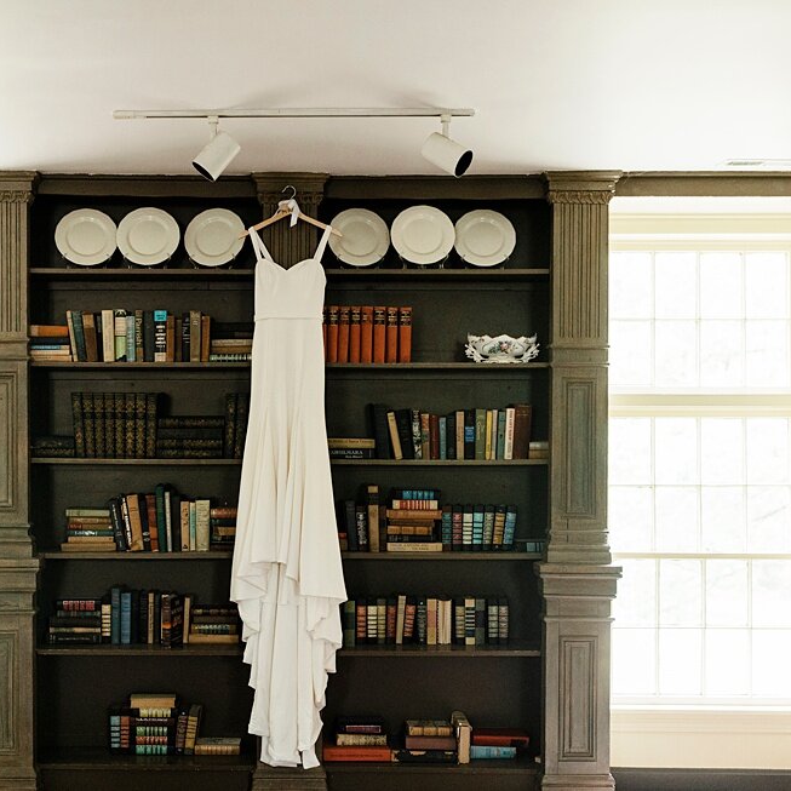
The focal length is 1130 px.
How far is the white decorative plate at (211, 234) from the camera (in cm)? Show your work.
Endpoints: (183, 235), (246, 235)
Actual size: about 27.3 cm
Size in pixels = 246 - 183 = 63 px
Distance from the camera = focal length * actual size / size in pixels = 1130 * 27.3 / 63 = 489.7 cm
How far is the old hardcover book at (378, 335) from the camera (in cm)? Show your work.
Endpoints: (380, 306), (378, 363)
Actual size: about 24.7 cm
Size in pixels = sqrt((380 - 378)^2 + (363 - 306)^2) = 57 px
Distance from the camera = focal length * actual size / size in pixels = 1130 * 24.7 / 57 = 489.7 cm
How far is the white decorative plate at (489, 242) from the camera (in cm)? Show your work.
Endpoints: (454, 238), (516, 238)
Actual size: about 27.1 cm
Size in pixels = 516 - 454 = 62 px
Distance from the camera = focal length * actual size / size in pixels = 1130 * 27.1 / 62 = 493.9 cm
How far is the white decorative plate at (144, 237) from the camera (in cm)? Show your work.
Endpoints: (116, 237), (181, 237)
Actual size: about 28.3 cm
Size in pixels = 181 - 116 = 65 px
Distance from the camera = focal length * actual size / size in pixels = 1130 * 28.3 / 65 = 492.0 cm
